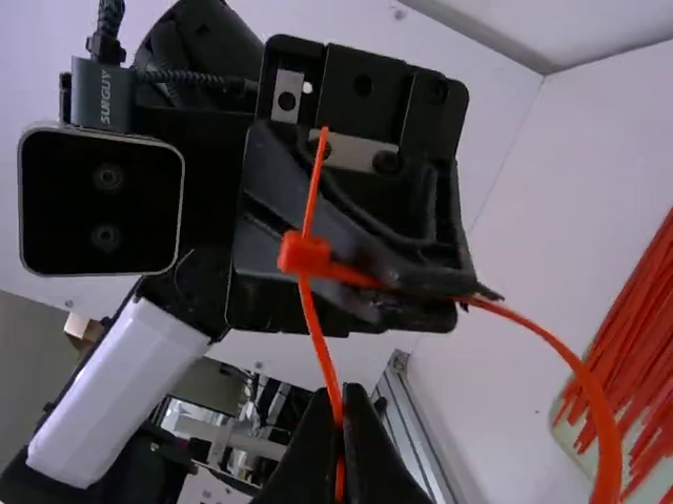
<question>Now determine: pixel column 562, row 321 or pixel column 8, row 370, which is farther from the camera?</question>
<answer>Pixel column 8, row 370.</answer>
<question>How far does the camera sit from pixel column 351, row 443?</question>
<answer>66 millimeters.</answer>
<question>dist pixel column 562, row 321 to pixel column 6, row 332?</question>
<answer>3202 millimeters.</answer>
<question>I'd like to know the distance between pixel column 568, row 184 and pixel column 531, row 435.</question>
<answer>358 millimeters.</answer>
